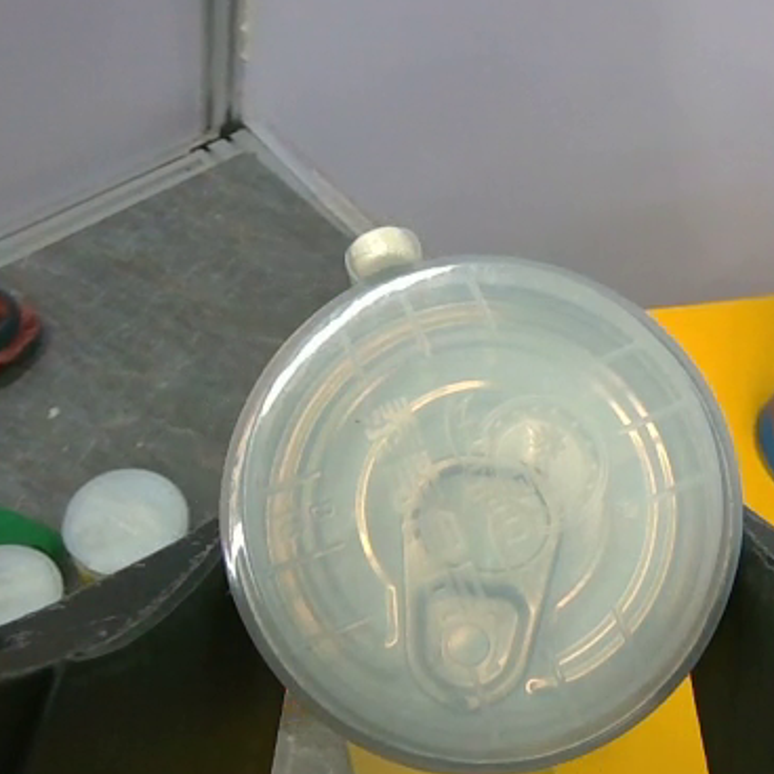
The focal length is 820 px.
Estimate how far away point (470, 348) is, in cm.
10.3
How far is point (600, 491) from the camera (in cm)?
10.0
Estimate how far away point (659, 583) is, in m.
0.098
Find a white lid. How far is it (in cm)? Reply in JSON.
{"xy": [482, 495], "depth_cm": 9.8}
